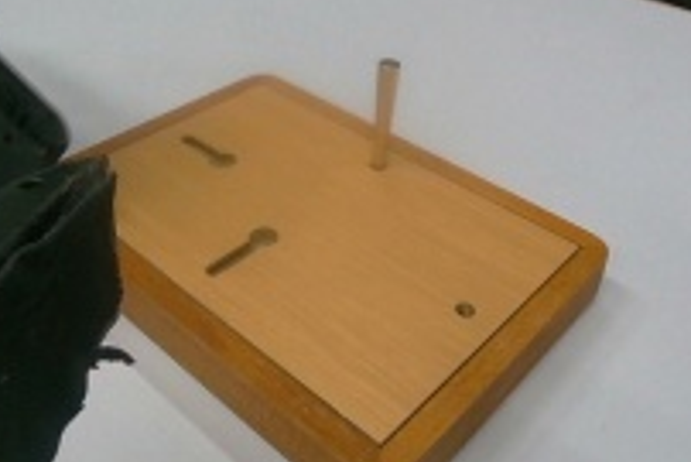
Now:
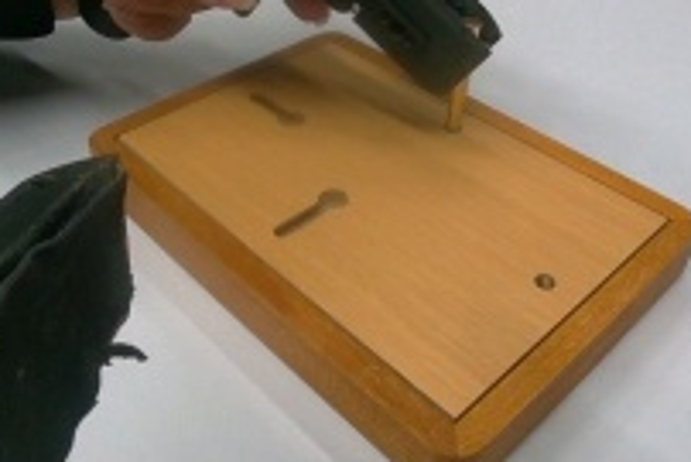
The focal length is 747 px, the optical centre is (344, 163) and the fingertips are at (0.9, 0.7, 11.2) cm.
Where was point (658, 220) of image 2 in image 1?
[570, 248]
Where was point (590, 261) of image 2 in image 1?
[506, 289]
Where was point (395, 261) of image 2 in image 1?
[323, 295]
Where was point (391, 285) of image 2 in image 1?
[319, 319]
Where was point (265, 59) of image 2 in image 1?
[197, 102]
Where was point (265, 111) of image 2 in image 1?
[197, 153]
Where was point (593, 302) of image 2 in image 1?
[510, 328]
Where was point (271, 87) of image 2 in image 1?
[203, 129]
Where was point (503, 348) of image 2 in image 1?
[425, 374]
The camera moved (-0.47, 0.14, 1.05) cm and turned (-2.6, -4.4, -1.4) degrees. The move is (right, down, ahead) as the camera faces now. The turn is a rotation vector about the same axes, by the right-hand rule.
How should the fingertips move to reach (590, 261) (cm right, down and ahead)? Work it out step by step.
In image 1: (506, 289)
Lens distortion: small
With the camera's turn undone = (506, 289) rotated by (2.6, 4.4, 1.4) degrees = (563, 261)
Parallax in x = 563 - 590 = -27 px
Pixels from centre = 563 - 344 = 219 px
Depth = (focal length * move right - pixels from centre * move ahead) / parallax = (747 * (-0.47) - 219 * 1.05) / (-27) = (-351.09 - 229.95) / (-27) = -581.04 / (-27) = 21.5 cm
Right of the camera = (x - centre x) * depth / focal length = (590 - 344) * 21.5 / 747 = 7.1 cm
Down from the camera = (y - centre y) * depth / focal length = (261 - 163) * 21.5 / 747 = 2.8 cm
From the fingertips = (right, down, depth) - fingertips = (7.1, 2.8, 21.5) - (0.9, 0.7, 11.2) = (6.2, 2.1, 10.3) cm
Between the fingers? no
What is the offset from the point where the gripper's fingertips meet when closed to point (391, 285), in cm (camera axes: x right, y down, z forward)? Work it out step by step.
In image 1: (319, 319)
Lens distortion: small
With the camera's turn undone = (319, 319) rotated by (2.6, 4.4, 1.4) degrees = (373, 284)
Parallax in x = 373 - 391 = -18 px
Pixels from centre = 373 - 344 = 29 px
Depth = (focal length * move right - pixels from centre * move ahead) / parallax = (747 * (-0.47) - 29 * 1.05) / (-18) = (-351.09 - 30.45) / (-18) = -381.54 / (-18) = 21.2 cm
Right of the camera = (x - centre x) * depth / focal length = (391 - 344) * 21.2 / 747 = 1.3 cm
Down from the camera = (y - centre y) * depth / focal length = (285 - 163) * 21.2 / 747 = 3.5 cm
From the fingertips = (right, down, depth) - fingertips = (1.3, 3.5, 21.2) - (0.9, 0.7, 11.2) = (0.4, 2.8, 10.0) cm
Between the fingers? no
